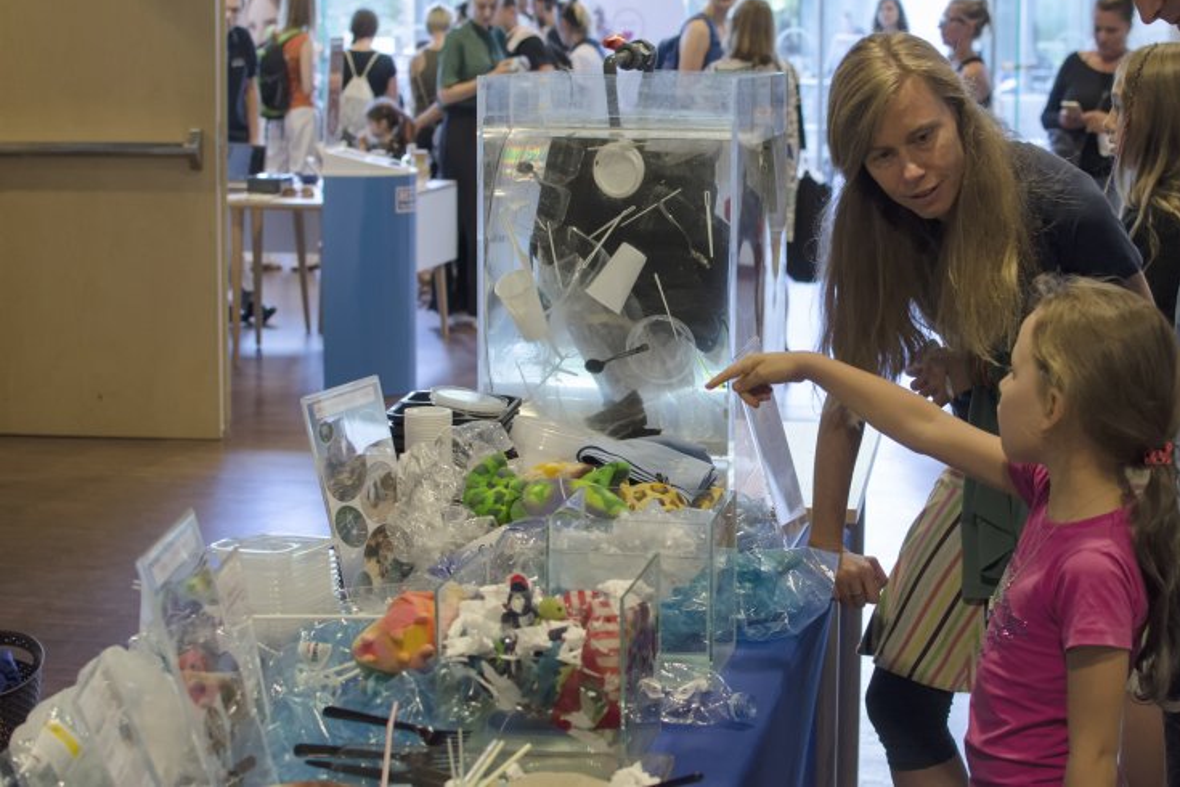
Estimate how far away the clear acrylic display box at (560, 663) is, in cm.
135.9
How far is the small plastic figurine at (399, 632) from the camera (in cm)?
143.0
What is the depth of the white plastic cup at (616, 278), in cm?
227.3
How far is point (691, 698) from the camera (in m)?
1.465
